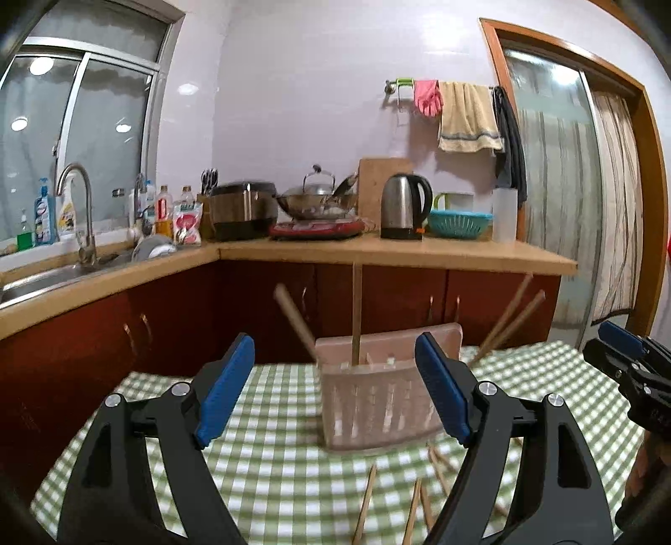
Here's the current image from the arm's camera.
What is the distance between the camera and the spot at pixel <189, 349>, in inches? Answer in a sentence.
Looking through the camera, the spot at pixel <189, 349> is about 26.8 inches away.

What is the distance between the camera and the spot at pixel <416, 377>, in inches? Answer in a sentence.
Looking through the camera, the spot at pixel <416, 377> is about 9.5 inches away.

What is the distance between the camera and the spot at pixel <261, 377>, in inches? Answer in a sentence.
Looking through the camera, the spot at pixel <261, 377> is about 17.3 inches away.

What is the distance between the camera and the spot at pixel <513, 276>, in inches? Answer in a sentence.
Looking through the camera, the spot at pixel <513, 276> is about 22.4 inches away.

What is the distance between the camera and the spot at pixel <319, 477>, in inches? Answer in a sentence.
Looking through the camera, the spot at pixel <319, 477> is about 9.1 inches away.

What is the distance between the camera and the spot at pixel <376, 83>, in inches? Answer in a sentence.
Looking through the camera, the spot at pixel <376, 83> is about 41.0 inches away.

